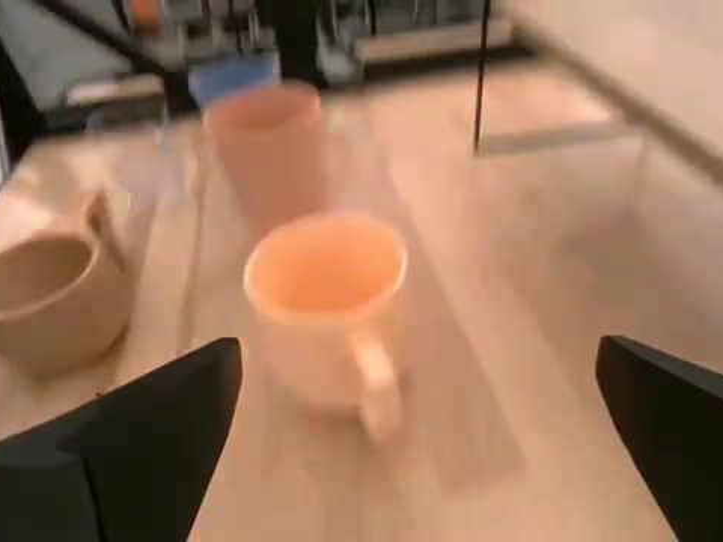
If air were blown at the mug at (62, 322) from the outside inward toward the photo's middle, which way would the mug be pushed, left or right?
[a] right
[b] left
a
On the horizontal interval spanning the centers of the mug and the cup, which end, right or left, is the mug at?
[a] right
[b] left
b
